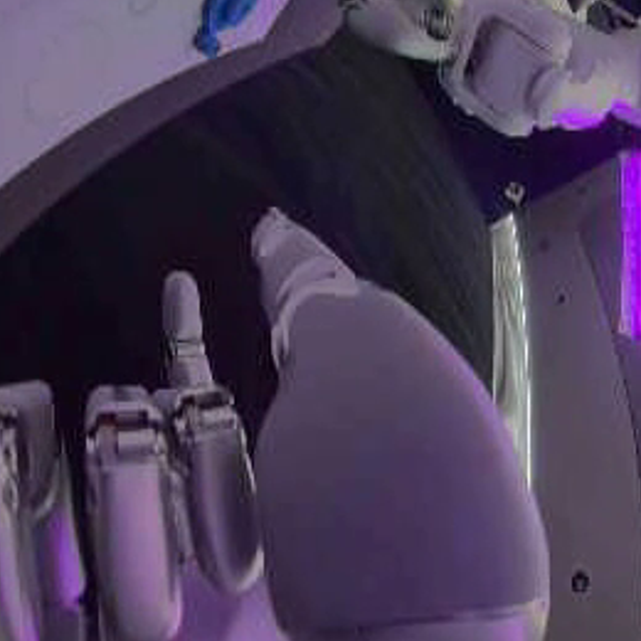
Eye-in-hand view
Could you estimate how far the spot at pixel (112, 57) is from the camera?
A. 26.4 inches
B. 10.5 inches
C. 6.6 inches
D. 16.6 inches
C. 6.6 inches
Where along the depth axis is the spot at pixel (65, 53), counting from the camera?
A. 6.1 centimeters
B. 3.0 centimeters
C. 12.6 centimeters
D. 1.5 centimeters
C. 12.6 centimeters
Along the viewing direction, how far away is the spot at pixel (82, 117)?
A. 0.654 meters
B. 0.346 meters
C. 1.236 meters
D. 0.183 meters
D. 0.183 meters
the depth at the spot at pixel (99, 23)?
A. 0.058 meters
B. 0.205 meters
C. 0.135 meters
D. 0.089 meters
C. 0.135 meters
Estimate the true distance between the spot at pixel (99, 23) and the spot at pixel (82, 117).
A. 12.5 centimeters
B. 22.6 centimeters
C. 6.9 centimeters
C. 6.9 centimeters
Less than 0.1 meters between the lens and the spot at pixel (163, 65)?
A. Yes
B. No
B. No
